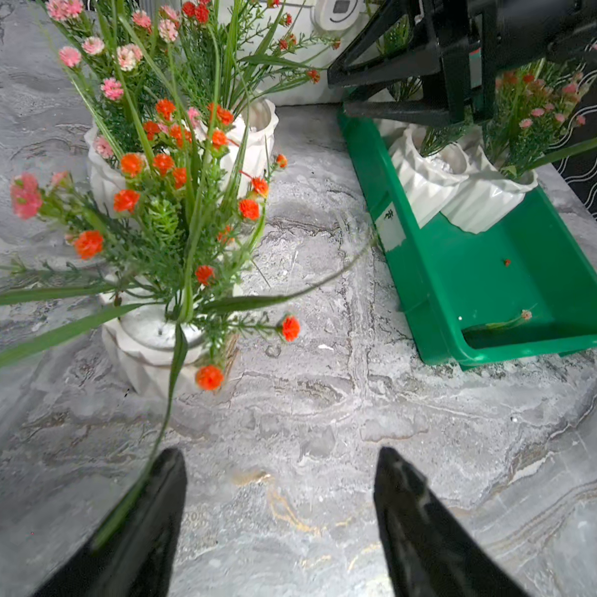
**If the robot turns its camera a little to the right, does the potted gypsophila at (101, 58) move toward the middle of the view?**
No.

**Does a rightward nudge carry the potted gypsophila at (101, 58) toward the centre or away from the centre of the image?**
Toward the centre.

